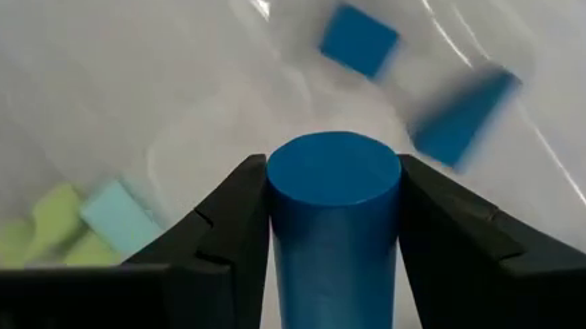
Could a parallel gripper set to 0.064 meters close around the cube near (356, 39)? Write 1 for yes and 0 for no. 1
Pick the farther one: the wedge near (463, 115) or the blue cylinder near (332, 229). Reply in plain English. The wedge sits farther back.
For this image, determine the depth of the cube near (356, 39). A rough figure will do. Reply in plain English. I'd estimate 0.23 meters.
